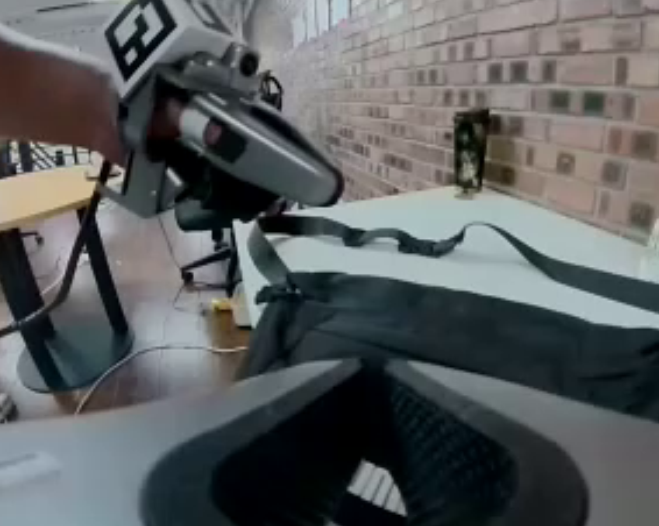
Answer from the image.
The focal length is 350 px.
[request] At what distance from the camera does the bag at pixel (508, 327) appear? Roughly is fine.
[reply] approx. 29 cm
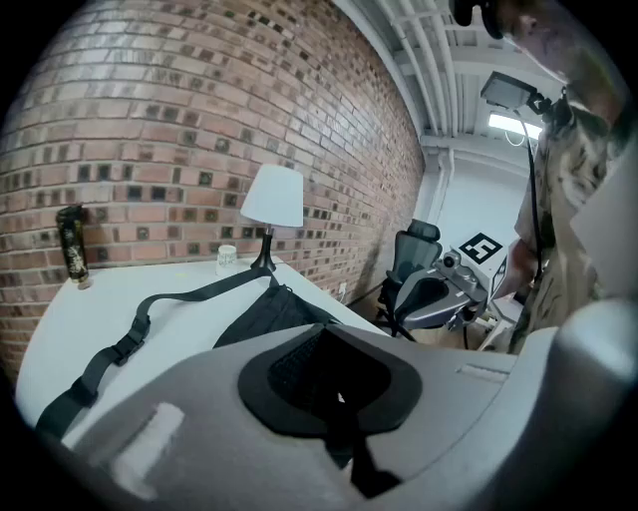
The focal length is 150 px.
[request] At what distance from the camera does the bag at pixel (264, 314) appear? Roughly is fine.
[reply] approx. 29 cm
